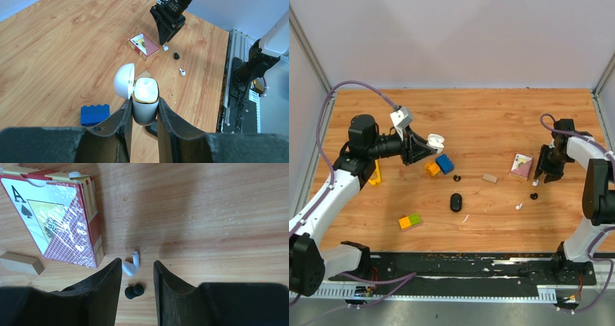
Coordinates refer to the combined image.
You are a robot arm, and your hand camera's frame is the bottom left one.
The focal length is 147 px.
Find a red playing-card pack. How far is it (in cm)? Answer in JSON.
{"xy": [58, 217], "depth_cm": 12.0}
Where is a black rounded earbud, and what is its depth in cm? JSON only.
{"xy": [134, 291], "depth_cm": 19.2}
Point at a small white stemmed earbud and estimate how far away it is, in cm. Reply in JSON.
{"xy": [131, 265], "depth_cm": 16.6}
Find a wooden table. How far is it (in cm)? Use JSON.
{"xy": [221, 214], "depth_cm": 11.4}
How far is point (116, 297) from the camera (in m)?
0.12
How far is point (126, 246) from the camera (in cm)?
15.6
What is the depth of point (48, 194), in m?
0.11
